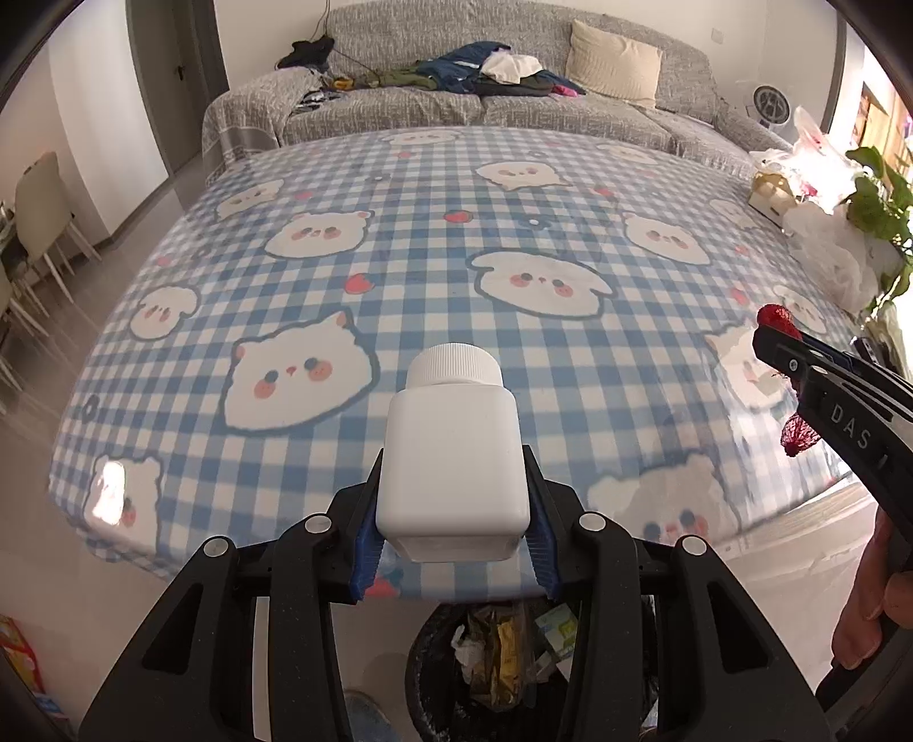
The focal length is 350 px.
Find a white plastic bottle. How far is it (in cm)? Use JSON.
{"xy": [451, 456], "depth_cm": 9.2}
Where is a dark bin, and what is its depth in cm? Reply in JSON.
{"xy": [502, 662], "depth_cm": 36.1}
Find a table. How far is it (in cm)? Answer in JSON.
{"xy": [399, 240], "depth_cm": 27.4}
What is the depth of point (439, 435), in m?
0.096
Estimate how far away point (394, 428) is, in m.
0.100
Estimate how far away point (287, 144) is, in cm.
83.4
